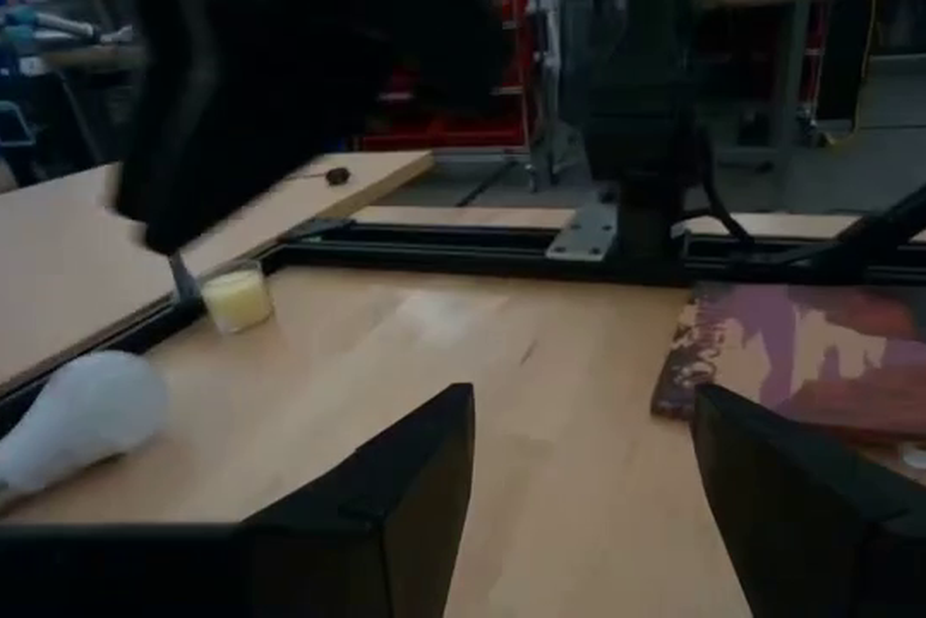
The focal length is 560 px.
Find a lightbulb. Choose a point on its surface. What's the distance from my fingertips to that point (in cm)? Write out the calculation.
Where the fingertips would meet: at (585, 412), depth ~ 11.0 cm
Lightbulb: at (96, 411), depth ~ 30.5 cm
Forward = object depth - fingertip depth = 30.5 - 11.0 = 19.5 cm
Right of the fingertips ~ -25.3 cm
Down from the fingertips ~ 3.4 cm
Distance = sqrt(forward**2 + right**2 + down**2) = sqrt(19.5**2 + (-25.3)**2 + 3.4**2) = 32.1 cm
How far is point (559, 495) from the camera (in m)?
0.27
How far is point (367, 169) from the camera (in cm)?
90.8
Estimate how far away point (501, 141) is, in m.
3.19
